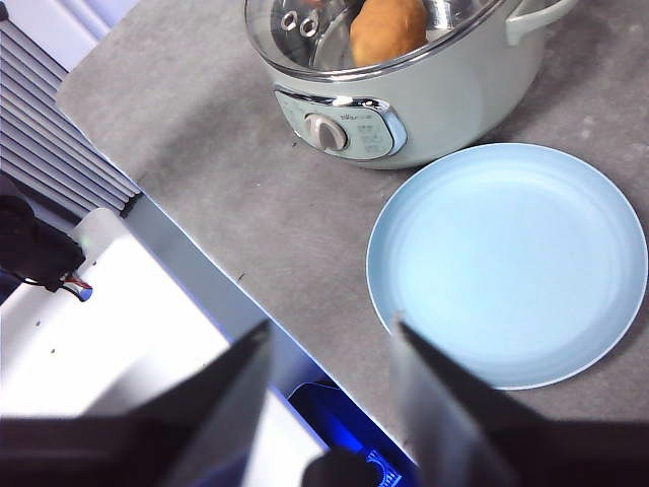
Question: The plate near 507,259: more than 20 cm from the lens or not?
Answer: yes

